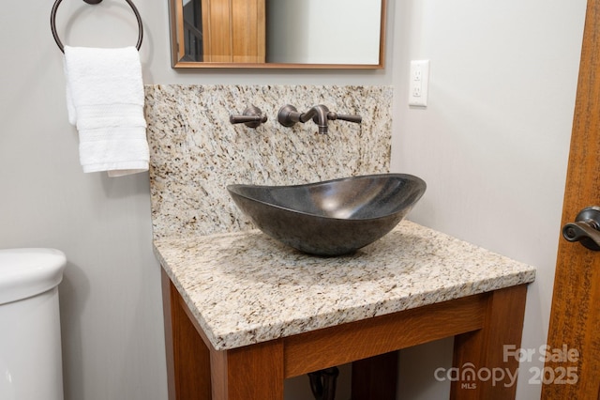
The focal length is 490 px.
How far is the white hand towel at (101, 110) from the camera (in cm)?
110.3
